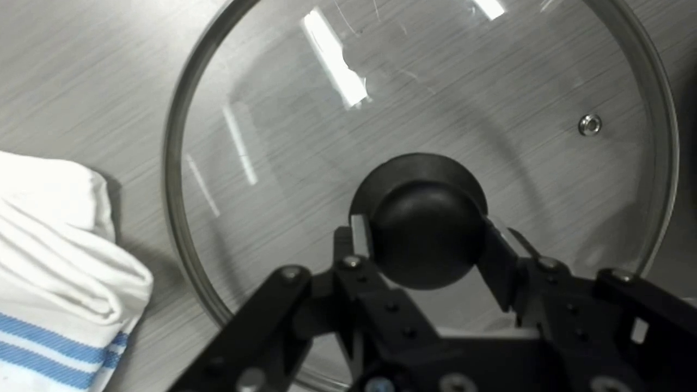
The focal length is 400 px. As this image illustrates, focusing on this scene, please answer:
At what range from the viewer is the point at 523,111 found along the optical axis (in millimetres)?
247

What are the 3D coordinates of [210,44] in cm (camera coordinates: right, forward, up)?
(-6.5, 18.6, 7.1)

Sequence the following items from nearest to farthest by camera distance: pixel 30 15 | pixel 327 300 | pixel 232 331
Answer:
pixel 232 331 → pixel 327 300 → pixel 30 15

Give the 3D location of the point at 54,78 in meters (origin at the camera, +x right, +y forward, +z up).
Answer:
(-0.172, 0.233, 0.069)

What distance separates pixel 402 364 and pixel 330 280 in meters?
0.050

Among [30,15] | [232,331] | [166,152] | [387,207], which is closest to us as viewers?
[232,331]

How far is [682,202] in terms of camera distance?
26.2cm

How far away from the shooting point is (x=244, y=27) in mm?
232

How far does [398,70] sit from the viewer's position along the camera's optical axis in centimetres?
24.0

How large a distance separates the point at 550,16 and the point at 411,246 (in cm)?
18.1

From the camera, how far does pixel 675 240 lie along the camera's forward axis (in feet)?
0.873

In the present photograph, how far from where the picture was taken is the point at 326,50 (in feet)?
0.775

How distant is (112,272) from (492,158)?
0.229 metres

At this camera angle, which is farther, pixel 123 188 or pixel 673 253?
pixel 673 253

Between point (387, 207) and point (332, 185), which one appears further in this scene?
point (332, 185)

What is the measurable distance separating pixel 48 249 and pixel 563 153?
0.304m

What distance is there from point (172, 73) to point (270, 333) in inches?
7.68

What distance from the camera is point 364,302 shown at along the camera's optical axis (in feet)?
0.331

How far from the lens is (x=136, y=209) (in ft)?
0.819

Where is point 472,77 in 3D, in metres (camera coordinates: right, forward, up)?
(0.075, 0.242, 0.073)

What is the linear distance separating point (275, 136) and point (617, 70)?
0.701 feet

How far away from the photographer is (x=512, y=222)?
259 millimetres

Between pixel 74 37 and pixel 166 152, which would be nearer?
pixel 166 152
